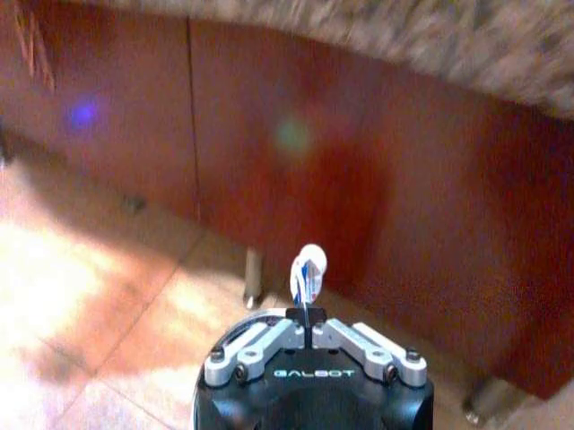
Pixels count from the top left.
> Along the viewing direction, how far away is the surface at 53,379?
Roughly 64.0 centimetres.
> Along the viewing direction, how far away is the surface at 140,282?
Roughly 81.4 centimetres.
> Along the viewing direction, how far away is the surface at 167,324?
Roughly 75.1 centimetres.
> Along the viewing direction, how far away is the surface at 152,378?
Roughly 66.8 centimetres.
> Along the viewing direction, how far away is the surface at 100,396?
Roughly 63.1 centimetres.
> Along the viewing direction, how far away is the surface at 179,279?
Roughly 83.7 centimetres.
